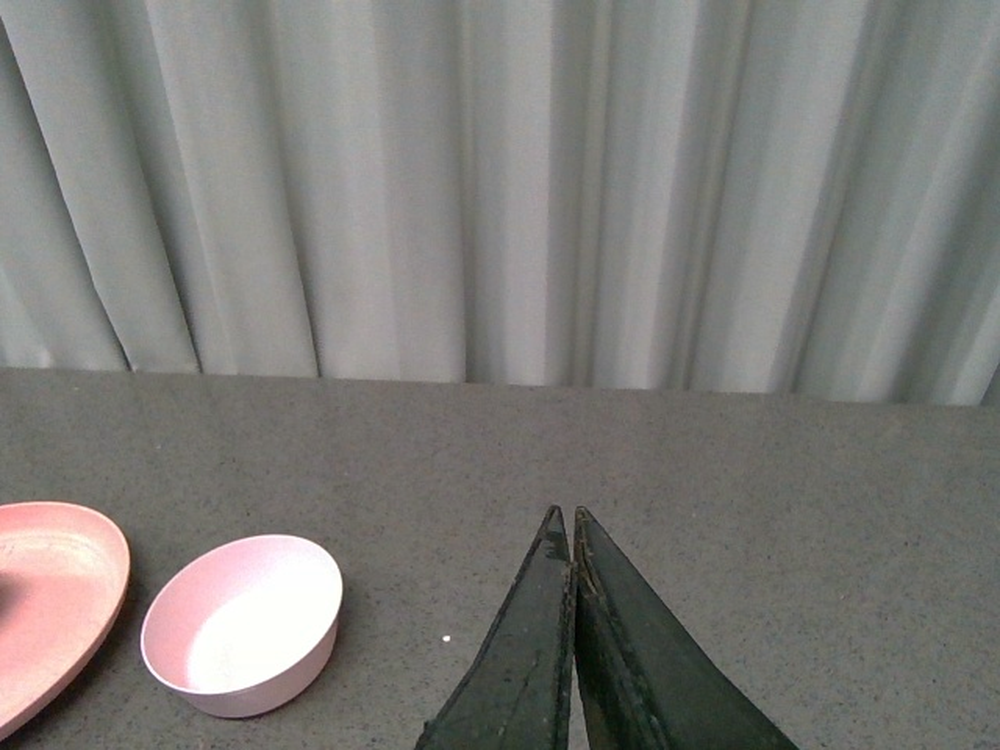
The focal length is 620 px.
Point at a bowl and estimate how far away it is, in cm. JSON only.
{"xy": [241, 625], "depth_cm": 42.3}
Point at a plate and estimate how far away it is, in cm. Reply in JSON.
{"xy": [64, 555], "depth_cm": 48.2}
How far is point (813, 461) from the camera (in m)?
0.595
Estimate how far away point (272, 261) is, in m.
0.656
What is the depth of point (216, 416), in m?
0.666
